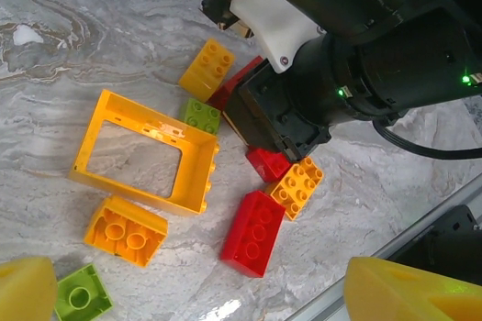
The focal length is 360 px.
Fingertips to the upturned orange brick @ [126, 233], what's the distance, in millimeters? 162 mm
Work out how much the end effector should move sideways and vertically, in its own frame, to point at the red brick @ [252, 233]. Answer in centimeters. Right by 4.3 cm and down by 12.0 cm
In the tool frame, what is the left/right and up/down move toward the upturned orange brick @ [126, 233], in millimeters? Left by 49 mm and down by 90 mm
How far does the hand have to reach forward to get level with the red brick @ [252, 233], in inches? 6.4 in
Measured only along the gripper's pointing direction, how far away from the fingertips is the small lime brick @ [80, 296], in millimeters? 92 mm
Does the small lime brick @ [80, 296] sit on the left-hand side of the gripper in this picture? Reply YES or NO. YES
